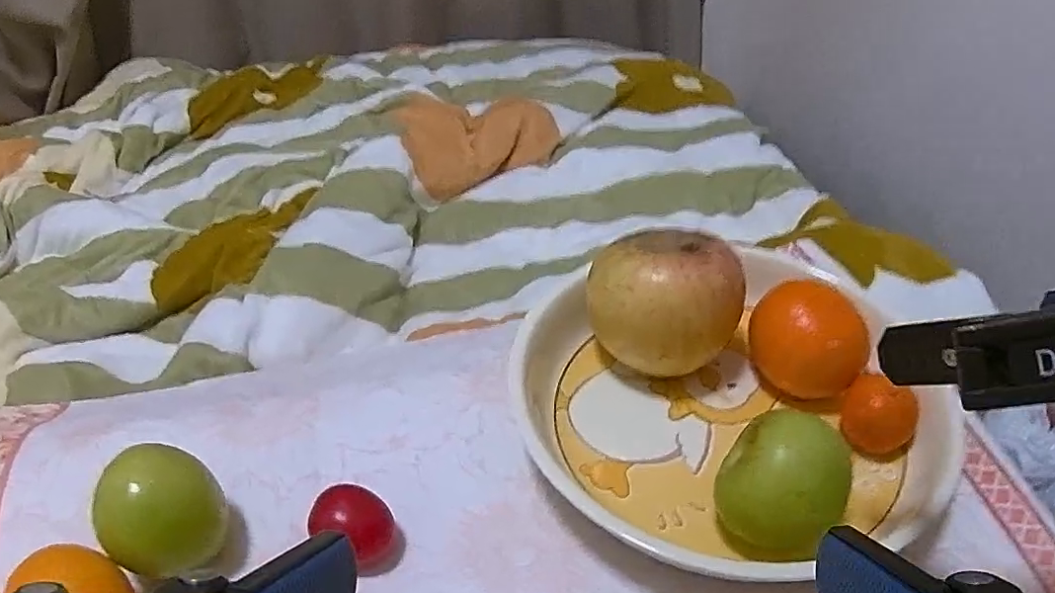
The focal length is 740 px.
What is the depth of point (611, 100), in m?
1.005
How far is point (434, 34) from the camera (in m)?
1.300
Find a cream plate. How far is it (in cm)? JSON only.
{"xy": [537, 364], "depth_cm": 32.5}
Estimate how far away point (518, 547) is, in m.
0.284
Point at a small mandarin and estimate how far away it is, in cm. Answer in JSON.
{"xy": [878, 412], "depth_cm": 30.6}
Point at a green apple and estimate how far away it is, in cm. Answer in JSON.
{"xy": [780, 484], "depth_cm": 25.4}
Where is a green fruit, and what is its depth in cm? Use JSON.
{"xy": [160, 508], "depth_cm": 23.5}
